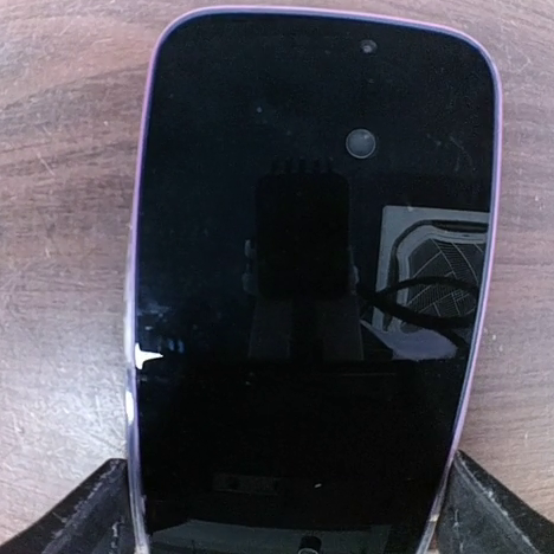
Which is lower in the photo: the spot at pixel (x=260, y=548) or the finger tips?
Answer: the spot at pixel (x=260, y=548)
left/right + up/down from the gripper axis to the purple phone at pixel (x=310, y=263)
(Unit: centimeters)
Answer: right by 0.5 and up by 5.5
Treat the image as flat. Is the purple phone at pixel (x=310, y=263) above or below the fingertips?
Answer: above
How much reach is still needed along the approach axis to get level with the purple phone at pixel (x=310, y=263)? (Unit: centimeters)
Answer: 1.3
